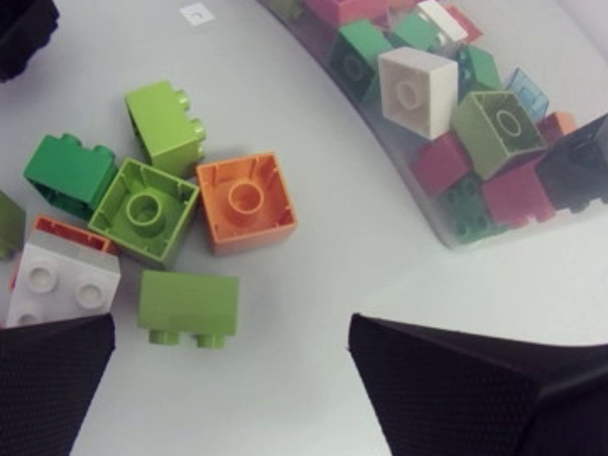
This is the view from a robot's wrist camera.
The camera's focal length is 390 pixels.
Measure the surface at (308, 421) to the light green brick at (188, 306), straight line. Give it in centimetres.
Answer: 7.2 centimetres
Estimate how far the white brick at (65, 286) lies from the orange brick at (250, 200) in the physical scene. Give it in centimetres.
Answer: 7.6 centimetres
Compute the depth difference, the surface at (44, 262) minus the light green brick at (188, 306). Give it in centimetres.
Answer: -2.2 centimetres
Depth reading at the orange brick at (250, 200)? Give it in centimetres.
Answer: 14.7 centimetres
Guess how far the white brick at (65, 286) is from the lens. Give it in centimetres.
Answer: 9.6 centimetres
